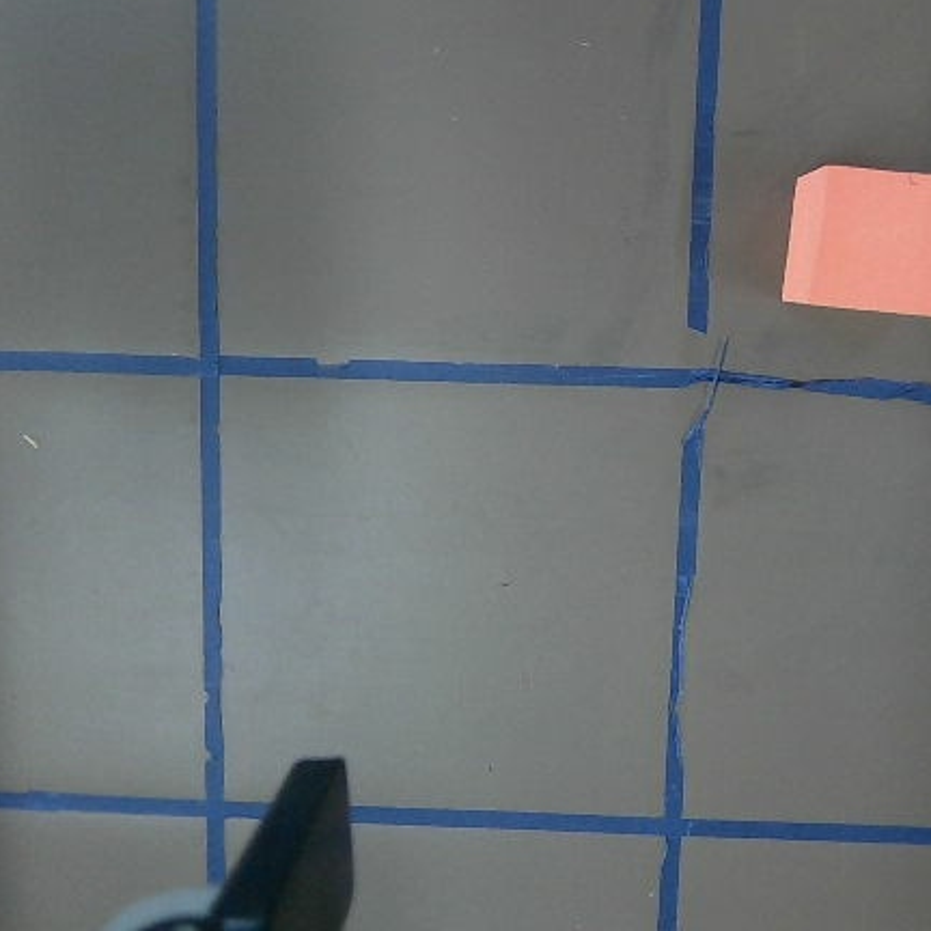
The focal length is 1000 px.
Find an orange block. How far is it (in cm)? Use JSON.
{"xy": [871, 242], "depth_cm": 42.3}
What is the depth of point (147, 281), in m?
0.492
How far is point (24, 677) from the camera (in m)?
0.522
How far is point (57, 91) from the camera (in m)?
0.481
